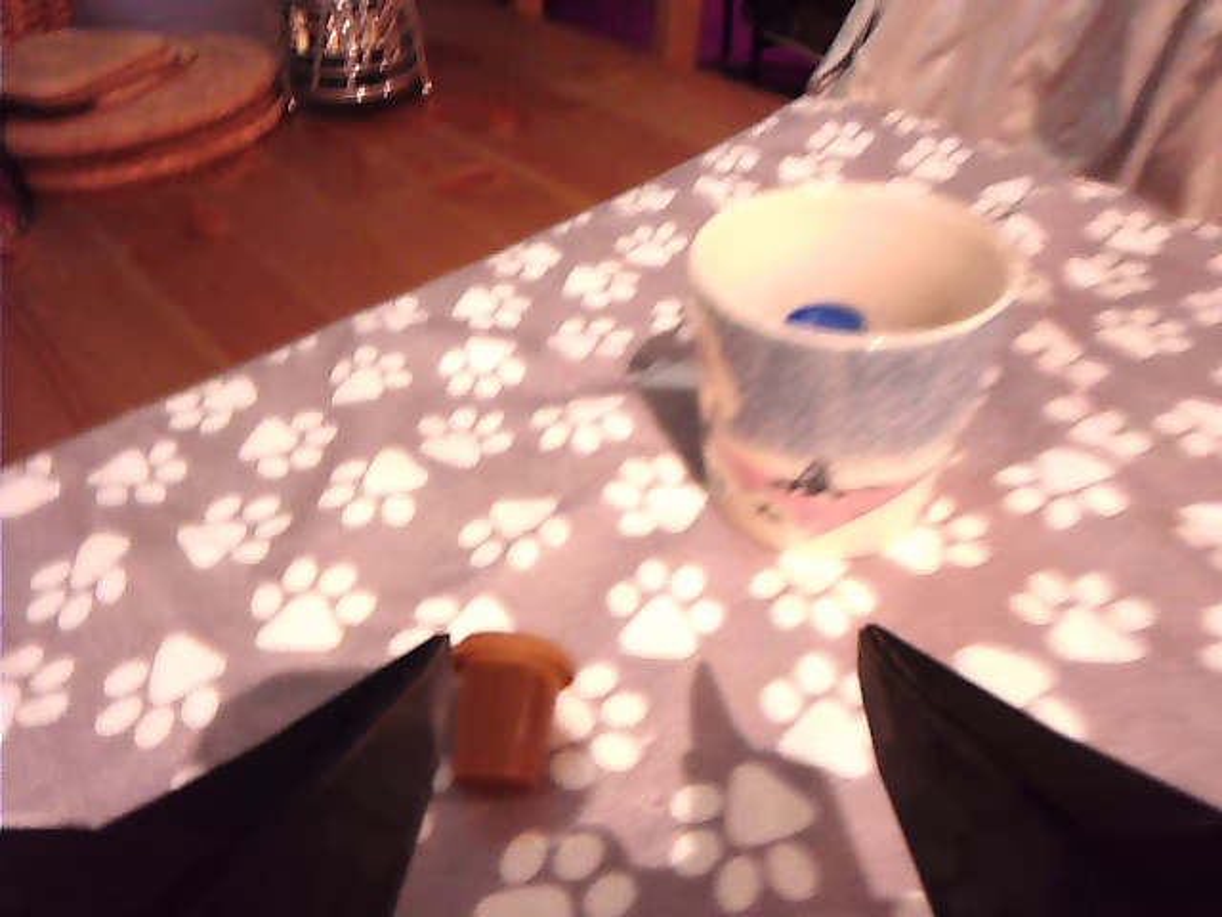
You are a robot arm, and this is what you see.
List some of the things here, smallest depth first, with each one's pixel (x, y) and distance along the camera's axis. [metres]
white and blue mug: [848, 337]; 0.194 m
orange coffee capsule: [510, 684]; 0.195 m
blue coffee capsule: [827, 316]; 0.258 m
beige curtain: [1127, 92]; 0.490 m
round woven placemat: [249, 125]; 0.498 m
round woven placemat: [224, 75]; 0.503 m
metal wire candle holder: [344, 52]; 0.503 m

